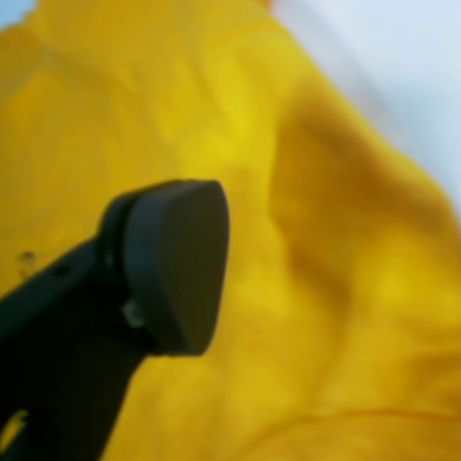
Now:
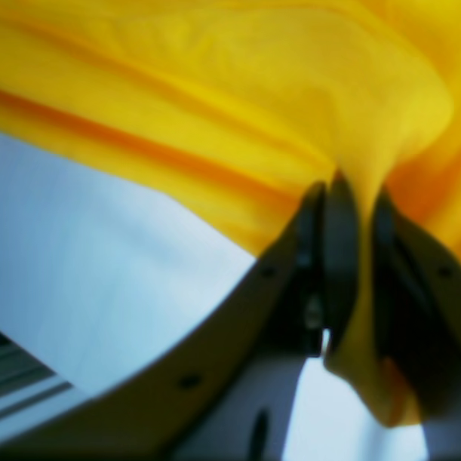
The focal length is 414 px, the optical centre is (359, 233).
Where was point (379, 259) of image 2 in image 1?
moved
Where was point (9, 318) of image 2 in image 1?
out of view
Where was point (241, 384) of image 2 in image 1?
on the gripper
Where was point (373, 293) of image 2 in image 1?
moved
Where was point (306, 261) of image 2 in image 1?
on the gripper
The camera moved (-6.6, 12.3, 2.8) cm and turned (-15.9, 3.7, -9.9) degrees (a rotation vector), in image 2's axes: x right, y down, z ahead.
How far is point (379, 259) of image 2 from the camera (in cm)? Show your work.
Match in image 1: it moved, so can't triangulate
Estimated depth ≈ 9.6 cm
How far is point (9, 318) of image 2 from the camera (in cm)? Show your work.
Match in image 1: out of view, so can't triangulate
Estimated depth ≈ 27.8 cm
